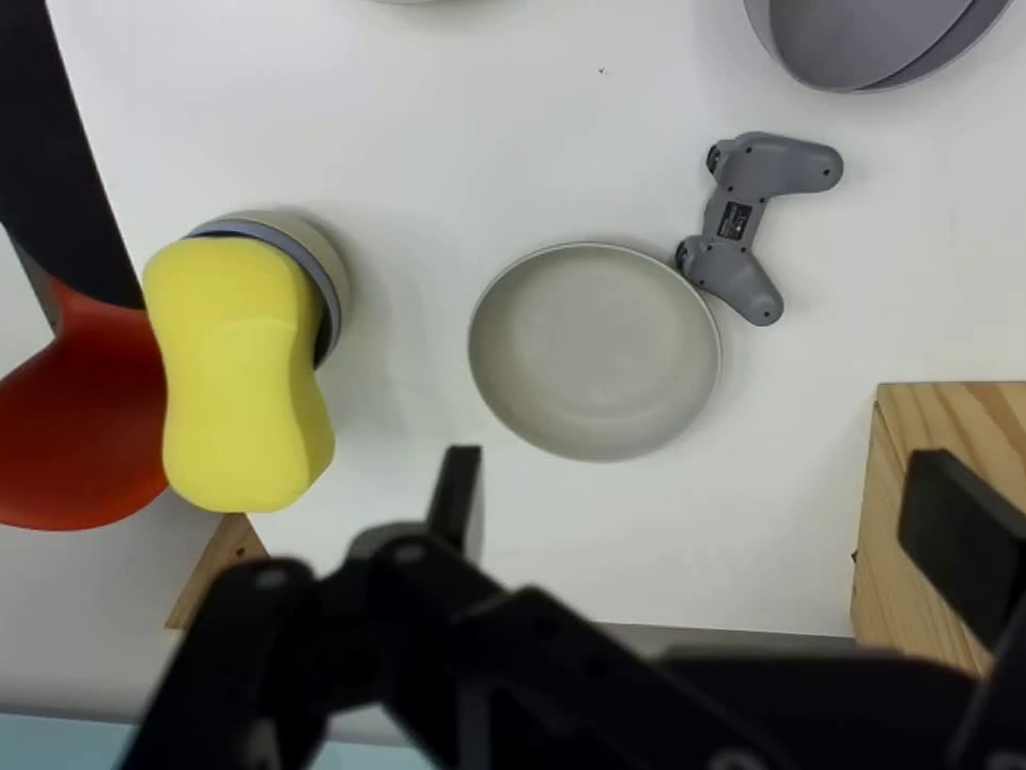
### Panning which way, left or right, would be a mistake if you want the yellow sponge centred in the shot?
right

### Wedging a spacer between the grey game controller and the yellow sponge, should it be placed just left or right of the yellow sponge in the image?
right

### To tow the grey game controller closer to the centre of the photo, which side of it should the rope be tied to, left or right?
left

